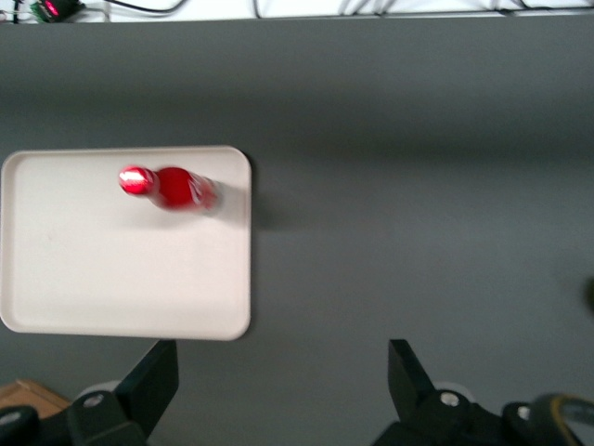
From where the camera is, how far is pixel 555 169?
472 mm

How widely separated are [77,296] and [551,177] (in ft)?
2.258

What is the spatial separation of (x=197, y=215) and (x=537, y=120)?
0.484m

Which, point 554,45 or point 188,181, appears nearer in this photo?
point 188,181

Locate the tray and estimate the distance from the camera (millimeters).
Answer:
(111,269), 520 millimeters

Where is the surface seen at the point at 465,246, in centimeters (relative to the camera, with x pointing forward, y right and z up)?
(48.0, 22.1, -3.1)

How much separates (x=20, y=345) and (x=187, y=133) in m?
0.404

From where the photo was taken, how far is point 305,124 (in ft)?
1.639

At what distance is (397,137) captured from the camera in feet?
1.604

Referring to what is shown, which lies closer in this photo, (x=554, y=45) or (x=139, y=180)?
(x=139, y=180)

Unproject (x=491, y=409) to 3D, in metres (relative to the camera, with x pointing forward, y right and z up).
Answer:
(0.473, 0.254, -0.249)

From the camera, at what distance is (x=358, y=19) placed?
1.625 ft

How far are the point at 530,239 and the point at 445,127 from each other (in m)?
0.187

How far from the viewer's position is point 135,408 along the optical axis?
107 mm

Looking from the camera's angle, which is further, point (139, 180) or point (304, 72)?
point (304, 72)

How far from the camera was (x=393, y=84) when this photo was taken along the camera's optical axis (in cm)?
49.0

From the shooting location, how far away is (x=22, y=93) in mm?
538

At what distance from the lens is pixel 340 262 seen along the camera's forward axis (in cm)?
49.3

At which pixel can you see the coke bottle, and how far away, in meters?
(172,188), 0.373 meters
